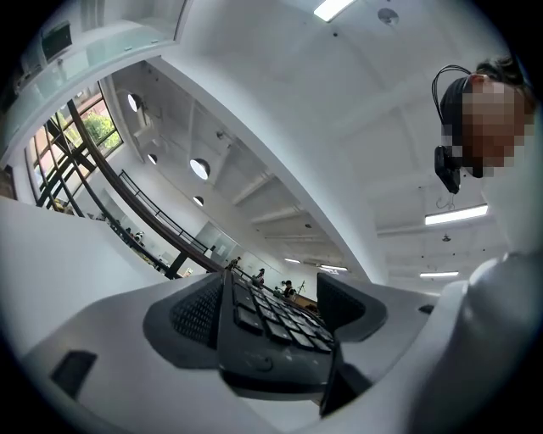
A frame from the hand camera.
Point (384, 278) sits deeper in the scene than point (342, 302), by 2.8 m.
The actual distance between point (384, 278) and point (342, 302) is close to 4.7 m.
